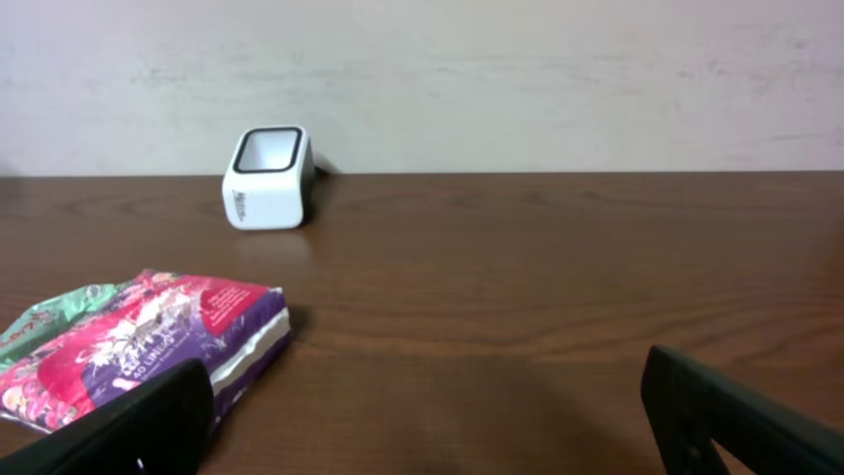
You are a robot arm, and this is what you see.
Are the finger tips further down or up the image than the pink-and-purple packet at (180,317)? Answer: The finger tips are further down in the image.
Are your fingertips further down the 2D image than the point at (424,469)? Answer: No.
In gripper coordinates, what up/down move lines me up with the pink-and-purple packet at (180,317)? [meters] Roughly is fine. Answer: It's 0.09 m down.
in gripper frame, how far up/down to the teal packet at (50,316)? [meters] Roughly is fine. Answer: It's 0.11 m down in the gripper's frame.
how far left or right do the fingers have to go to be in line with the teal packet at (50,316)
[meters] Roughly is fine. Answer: It comes to 0.26 m left.
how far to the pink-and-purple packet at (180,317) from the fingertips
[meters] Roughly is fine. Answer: It's 0.24 m.
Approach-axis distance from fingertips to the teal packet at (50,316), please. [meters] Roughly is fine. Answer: The teal packet at (50,316): 0.18 m.
